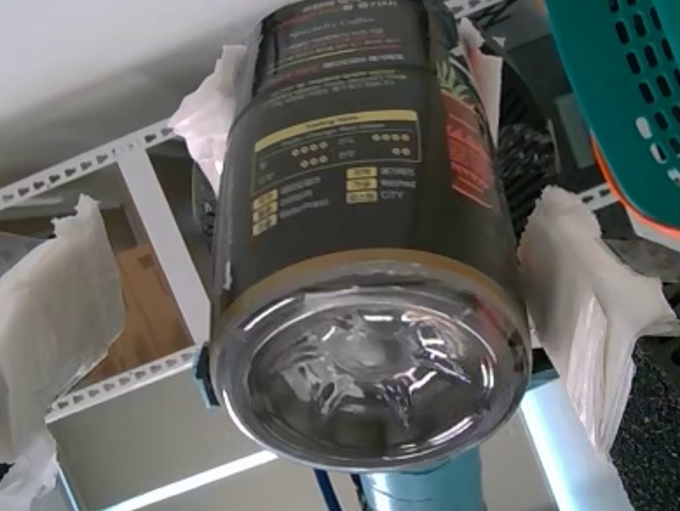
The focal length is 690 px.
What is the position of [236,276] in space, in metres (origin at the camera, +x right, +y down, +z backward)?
(-0.018, 0.004, -0.123)

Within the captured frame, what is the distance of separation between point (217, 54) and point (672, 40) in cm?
92.7

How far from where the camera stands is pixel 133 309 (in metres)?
1.238

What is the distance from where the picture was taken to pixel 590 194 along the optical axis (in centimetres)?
109.9

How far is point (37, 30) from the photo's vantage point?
85.7 cm

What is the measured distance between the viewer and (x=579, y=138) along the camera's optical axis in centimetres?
110.6

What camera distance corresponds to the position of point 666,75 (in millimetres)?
689

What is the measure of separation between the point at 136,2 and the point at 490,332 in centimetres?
89.6

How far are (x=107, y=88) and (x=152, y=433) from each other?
1710 mm

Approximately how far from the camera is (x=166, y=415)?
8.420ft

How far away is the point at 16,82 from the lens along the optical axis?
1001 mm

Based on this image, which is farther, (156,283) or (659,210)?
(156,283)

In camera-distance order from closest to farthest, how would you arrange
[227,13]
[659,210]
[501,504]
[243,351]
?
[243,351] → [659,210] → [227,13] → [501,504]

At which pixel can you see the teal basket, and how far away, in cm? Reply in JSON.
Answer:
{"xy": [679, 20], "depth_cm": 45.2}

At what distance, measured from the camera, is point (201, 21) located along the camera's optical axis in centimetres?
103.7

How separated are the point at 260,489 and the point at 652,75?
2.215 metres

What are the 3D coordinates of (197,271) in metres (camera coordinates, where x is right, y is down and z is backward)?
(-0.239, 0.026, -1.170)

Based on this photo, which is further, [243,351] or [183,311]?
[183,311]
